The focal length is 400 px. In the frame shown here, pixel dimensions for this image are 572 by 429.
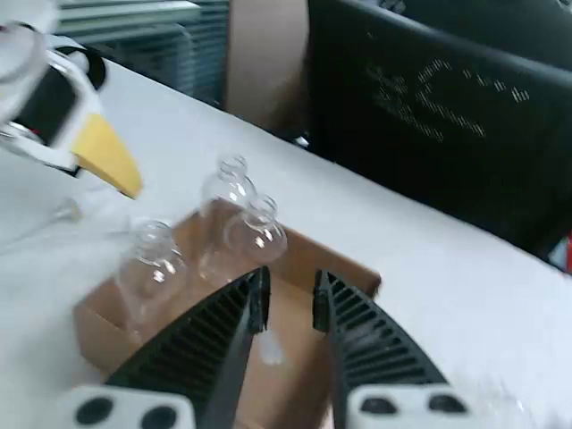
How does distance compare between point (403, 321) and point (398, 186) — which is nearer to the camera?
point (403, 321)

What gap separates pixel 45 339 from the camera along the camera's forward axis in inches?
10.67

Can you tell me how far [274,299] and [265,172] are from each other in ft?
0.646

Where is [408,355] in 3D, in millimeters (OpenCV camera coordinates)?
(26, 32, 92)

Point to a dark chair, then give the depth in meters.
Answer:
(429,99), 0.526 meters

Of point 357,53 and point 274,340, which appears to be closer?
point 274,340

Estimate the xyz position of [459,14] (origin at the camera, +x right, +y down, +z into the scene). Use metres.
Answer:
(0.209, -0.252, 0.510)

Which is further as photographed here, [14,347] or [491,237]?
[491,237]

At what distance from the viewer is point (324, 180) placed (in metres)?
0.507

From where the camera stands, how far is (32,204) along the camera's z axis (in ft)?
1.193

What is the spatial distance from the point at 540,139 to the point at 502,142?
0.138ft

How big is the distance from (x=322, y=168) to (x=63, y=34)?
27.67 inches

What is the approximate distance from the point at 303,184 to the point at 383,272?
5.93 inches

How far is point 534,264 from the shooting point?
18.19 inches

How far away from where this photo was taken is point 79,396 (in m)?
0.073

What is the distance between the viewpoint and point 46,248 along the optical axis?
0.328 metres

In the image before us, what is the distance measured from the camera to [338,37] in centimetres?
54.0

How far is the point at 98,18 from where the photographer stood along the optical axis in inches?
35.80
